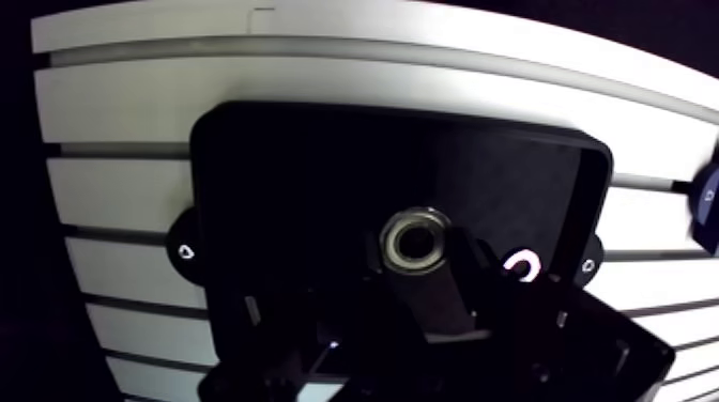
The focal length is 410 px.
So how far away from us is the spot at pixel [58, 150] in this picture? The spot at pixel [58, 150] sits about 0.188 meters away.
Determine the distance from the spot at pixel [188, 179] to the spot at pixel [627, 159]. roughly 0.236 meters
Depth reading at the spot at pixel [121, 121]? Close to 0.178 meters.
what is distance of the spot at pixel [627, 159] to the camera I'd estimate 0.189 meters.
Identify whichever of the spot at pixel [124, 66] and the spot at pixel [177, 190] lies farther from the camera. I'd go with the spot at pixel [177, 190].
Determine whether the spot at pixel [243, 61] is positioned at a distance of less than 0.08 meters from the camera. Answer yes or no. No.
